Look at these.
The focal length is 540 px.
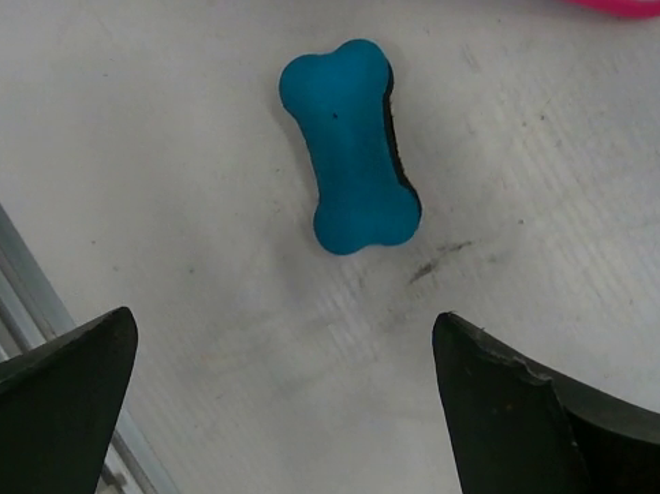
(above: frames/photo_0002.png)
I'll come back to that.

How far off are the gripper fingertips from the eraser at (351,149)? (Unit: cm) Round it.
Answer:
7 centimetres
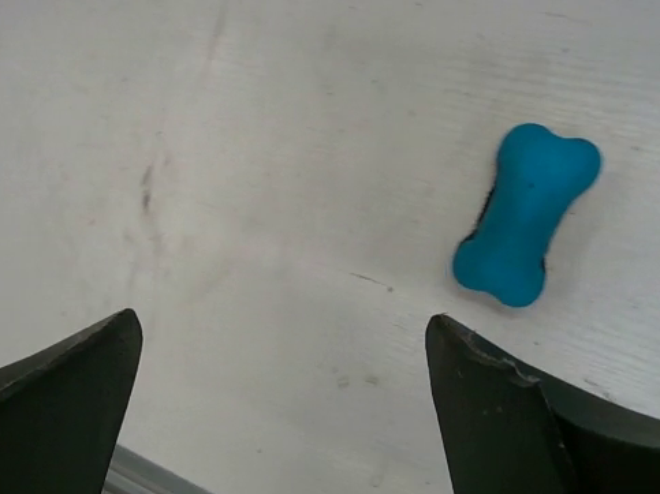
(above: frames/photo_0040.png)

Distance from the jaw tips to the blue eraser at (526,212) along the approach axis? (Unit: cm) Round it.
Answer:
7 centimetres
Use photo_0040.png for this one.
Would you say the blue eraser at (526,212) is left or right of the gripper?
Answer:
right
